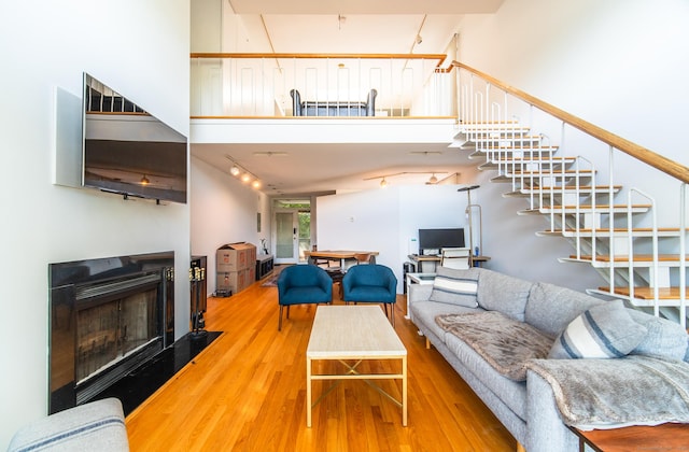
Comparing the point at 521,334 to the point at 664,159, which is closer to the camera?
the point at 664,159

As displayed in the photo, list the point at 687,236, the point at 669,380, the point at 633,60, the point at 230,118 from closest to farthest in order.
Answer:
the point at 669,380 → the point at 687,236 → the point at 633,60 → the point at 230,118

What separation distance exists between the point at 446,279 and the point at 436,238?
236cm

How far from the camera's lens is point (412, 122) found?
400cm

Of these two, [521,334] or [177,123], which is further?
[177,123]

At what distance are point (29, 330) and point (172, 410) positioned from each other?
3.32 ft

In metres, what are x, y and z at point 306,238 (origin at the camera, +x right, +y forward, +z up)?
(-1.41, 10.38, -0.46)

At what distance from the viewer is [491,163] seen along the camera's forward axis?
10.7ft

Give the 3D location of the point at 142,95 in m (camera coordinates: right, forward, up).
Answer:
(-1.83, 2.54, 1.19)

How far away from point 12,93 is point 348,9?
4.66m

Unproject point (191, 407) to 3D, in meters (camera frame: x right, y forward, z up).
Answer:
(-1.12, 2.04, -1.32)

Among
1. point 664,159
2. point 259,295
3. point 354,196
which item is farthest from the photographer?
point 354,196

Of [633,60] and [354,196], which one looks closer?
[633,60]

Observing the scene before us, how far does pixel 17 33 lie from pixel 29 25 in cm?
11

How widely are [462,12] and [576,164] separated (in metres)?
3.43

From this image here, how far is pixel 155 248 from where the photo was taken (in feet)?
8.94

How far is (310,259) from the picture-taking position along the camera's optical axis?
618cm

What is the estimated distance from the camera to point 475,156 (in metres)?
3.81

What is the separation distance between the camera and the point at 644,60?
2.40 meters

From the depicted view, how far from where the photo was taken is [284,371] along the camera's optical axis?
2.53 meters

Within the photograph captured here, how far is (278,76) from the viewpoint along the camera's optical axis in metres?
7.35

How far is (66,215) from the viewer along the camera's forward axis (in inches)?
71.1

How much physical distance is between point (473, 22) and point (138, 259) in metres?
6.76
